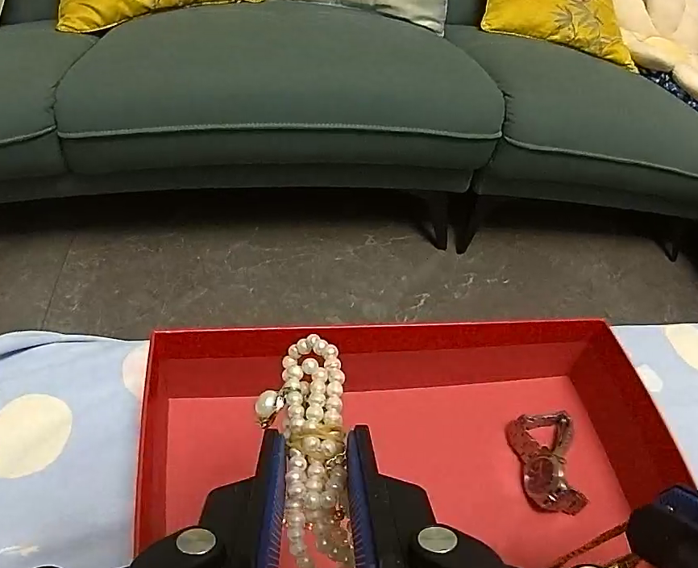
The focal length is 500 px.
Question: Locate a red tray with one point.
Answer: (479, 357)

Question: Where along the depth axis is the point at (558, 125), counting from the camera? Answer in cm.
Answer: 77.9 cm

